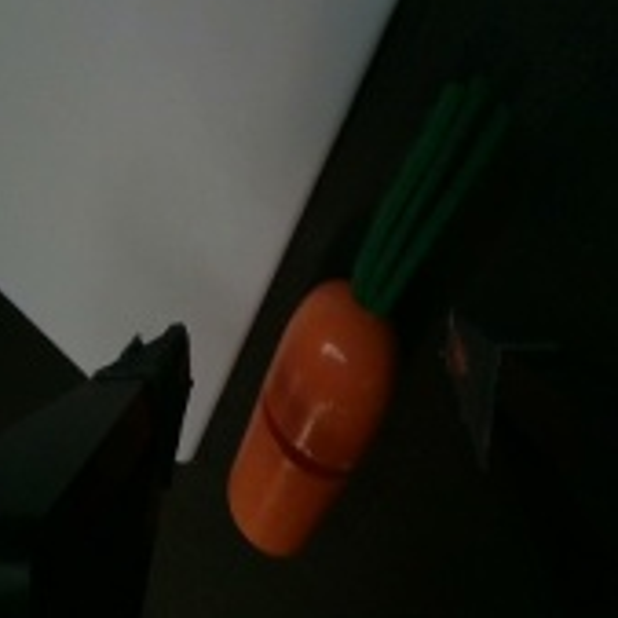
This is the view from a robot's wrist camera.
From the camera's point of view, which is nearer: point (x=352, y=49) or point (x=294, y=279)?

Comparing point (x=352, y=49) with point (x=294, y=279), the nearer to the camera is point (x=352, y=49).

Can you tell how far point (x=495, y=1) is from the camera?

From where the picture was taken, point (x=495, y=1) is about 158 millimeters away.

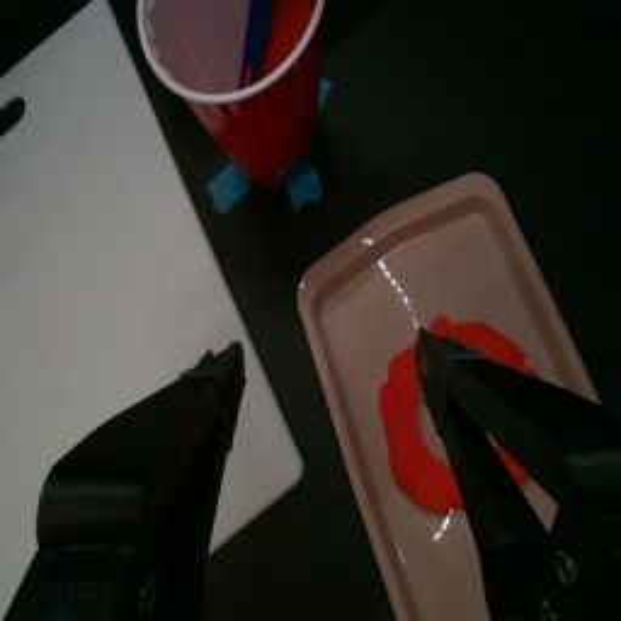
From the camera's point of view, which is nearer: point (x=120, y=90) or point (x=127, y=590)?

Comparing point (x=120, y=90) with point (x=127, y=590), the nearer to the camera is point (x=127, y=590).

Can you tell how far the pink tray located at (x=474, y=268) is from the camera?

From where the picture was taken, the pink tray located at (x=474, y=268) is about 261 millimeters away.

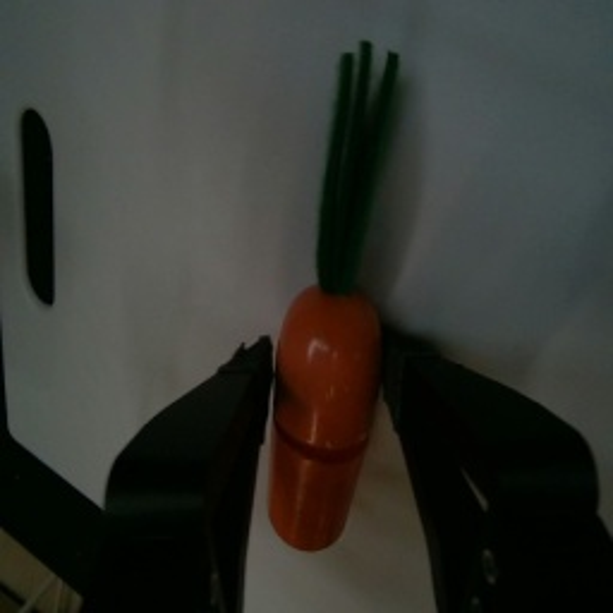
From the camera's point of view, which is nearer: point (x=516, y=439) or point (x=343, y=346)?

Comparing point (x=516, y=439) with point (x=343, y=346), the nearer to the camera is point (x=516, y=439).

Can you tell how far point (x=135, y=506) is from the camera?

From where the picture was taken, point (x=135, y=506) is about 70 millimeters away.

